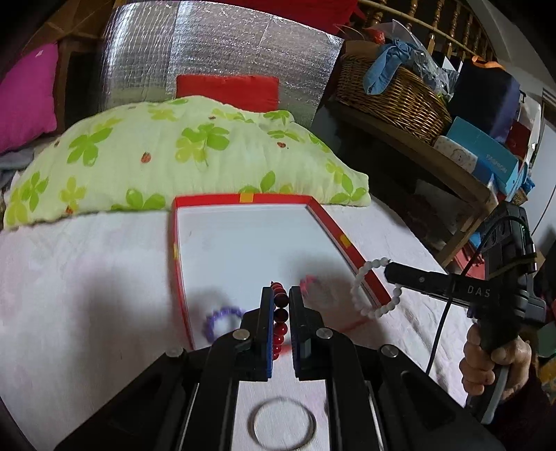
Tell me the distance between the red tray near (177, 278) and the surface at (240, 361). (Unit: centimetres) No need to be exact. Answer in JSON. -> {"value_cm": 17}
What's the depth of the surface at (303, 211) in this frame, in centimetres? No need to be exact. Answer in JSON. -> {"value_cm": 43}
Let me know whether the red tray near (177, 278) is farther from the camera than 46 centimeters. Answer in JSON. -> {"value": false}
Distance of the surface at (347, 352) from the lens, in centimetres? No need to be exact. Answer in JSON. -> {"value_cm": 6}
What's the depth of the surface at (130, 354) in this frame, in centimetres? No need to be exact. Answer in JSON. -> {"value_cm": 15}
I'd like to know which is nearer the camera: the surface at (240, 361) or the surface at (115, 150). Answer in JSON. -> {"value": "surface at (240, 361)"}
